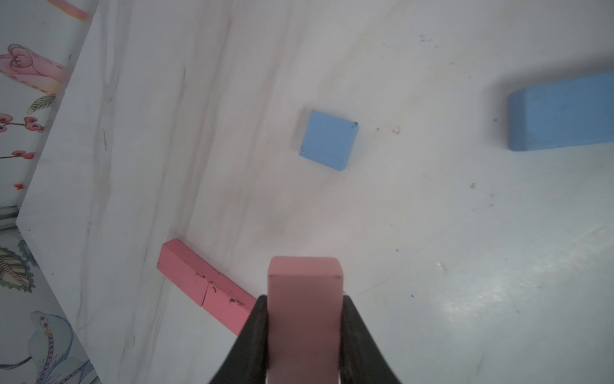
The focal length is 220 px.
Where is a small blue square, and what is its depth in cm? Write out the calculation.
Location: (328, 140)
Endpoints: (305, 133), (352, 148)
Size in the image = √((352 - 305)² + (148 - 133)²) = 49 px
Actual size ≈ 3.1 cm
Depth = focal length · actual size / size in the image = 220 · 3.1 / 49 = 13.9 cm
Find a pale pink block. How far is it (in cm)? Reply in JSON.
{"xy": [304, 319], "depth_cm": 7.8}
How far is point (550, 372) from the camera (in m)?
0.12
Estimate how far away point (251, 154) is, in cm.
17.2
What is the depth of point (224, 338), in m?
0.21
